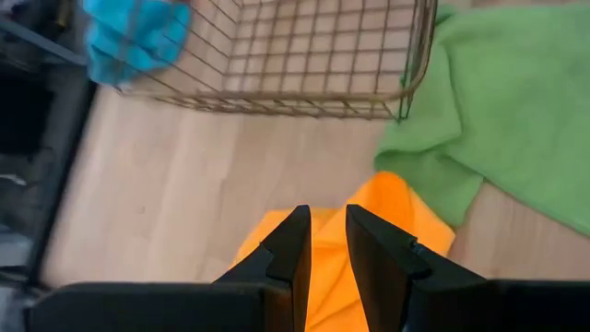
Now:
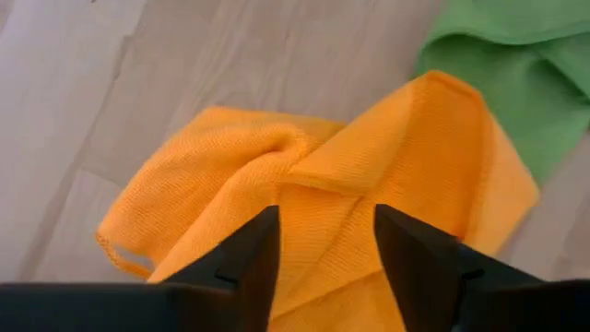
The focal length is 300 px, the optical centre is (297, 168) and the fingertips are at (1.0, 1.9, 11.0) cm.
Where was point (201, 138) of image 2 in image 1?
[267, 230]
